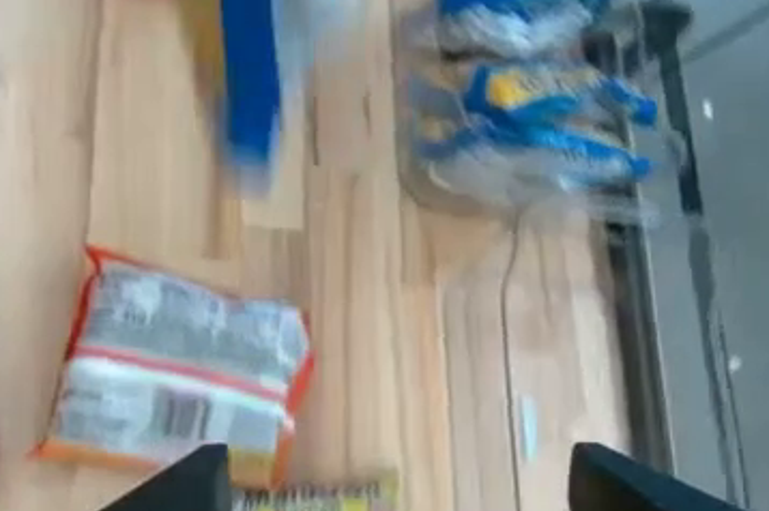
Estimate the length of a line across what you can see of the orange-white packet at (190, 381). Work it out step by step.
Real span: about 12.8 cm
Edge pixels: (68, 352), (297, 408)
Apparent span = sqrt((297 - 68)^2 + (408 - 352)^2) = 236 px
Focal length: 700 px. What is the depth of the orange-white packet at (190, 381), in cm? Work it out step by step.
Depth = focal length * real span / apparent span = 700 * 12.8 / 236 = 38.0 cm
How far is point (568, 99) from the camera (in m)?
0.448
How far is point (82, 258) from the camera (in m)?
0.414
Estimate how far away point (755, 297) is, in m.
1.780
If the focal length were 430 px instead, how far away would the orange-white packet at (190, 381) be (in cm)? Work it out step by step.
Depth = focal length * real span / apparent span = 430 * 12.8 / 236 = 23.3 cm
